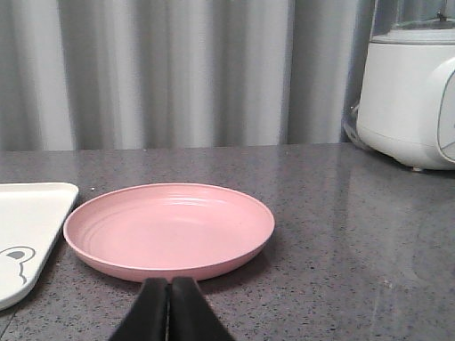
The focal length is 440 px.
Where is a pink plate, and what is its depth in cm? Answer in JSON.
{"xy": [199, 231], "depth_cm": 43.5}
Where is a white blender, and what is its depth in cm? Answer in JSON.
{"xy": [406, 107], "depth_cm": 57.3}
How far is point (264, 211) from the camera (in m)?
0.427
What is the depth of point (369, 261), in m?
0.385
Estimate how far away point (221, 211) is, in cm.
46.6
